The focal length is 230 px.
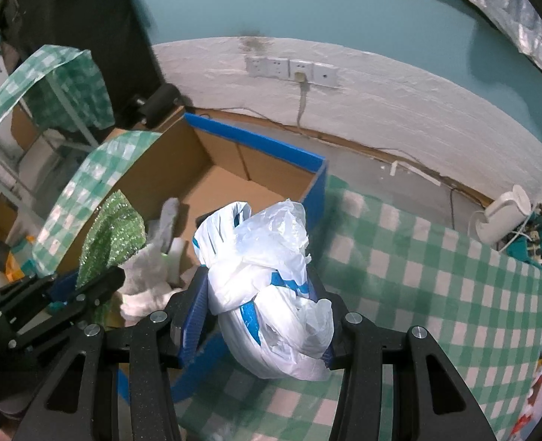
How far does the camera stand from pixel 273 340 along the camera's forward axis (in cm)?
9.3

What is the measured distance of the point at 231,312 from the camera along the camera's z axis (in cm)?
10.1

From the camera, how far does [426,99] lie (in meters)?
0.54

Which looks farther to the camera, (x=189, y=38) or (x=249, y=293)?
(x=189, y=38)

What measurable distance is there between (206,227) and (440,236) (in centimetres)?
33.8

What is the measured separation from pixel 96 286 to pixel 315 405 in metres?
0.26

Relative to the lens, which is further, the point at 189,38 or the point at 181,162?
the point at 189,38

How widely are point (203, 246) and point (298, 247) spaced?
0.166 feet

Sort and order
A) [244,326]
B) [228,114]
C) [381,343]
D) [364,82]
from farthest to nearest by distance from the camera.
[228,114] → [364,82] → [244,326] → [381,343]

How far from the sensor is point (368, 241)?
297 millimetres

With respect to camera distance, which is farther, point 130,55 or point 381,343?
point 130,55

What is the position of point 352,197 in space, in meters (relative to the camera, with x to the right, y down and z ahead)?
(0.117, -0.033, 0.318)

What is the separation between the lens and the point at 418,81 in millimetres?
502

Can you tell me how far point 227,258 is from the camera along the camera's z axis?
0.11 meters

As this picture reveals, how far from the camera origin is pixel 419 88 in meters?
0.52

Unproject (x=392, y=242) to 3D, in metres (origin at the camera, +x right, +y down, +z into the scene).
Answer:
(0.172, 0.031, 0.295)

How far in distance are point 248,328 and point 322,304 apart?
35 millimetres

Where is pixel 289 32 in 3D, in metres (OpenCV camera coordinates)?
(0.071, -0.590, 0.552)

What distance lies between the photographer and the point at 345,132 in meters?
0.82

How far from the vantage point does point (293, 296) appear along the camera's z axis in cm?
9.3

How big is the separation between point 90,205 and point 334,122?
83.5cm

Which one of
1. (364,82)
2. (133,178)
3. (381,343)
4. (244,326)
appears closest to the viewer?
(381,343)

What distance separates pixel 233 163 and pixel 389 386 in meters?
0.39
